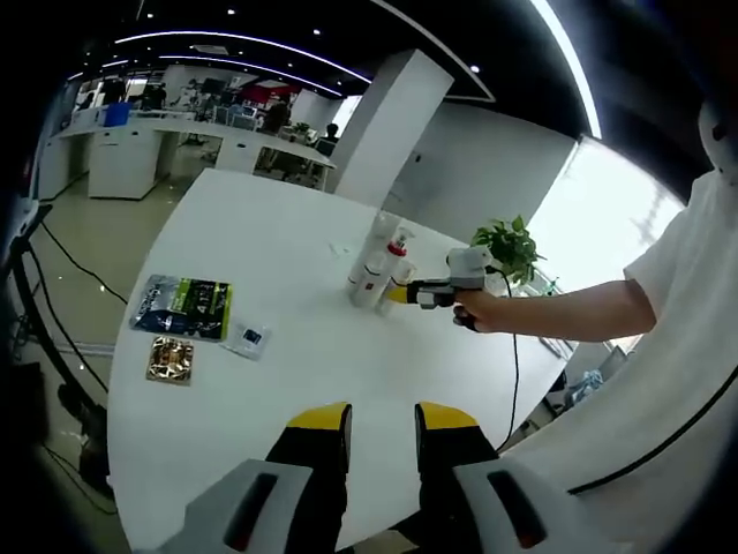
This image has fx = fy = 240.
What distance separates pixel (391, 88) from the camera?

about 197.1 cm

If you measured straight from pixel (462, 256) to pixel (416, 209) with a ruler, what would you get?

about 320.3 cm

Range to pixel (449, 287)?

about 42.0 cm

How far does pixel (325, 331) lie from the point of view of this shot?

about 38.8 cm

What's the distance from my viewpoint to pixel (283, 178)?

about 290.2 cm

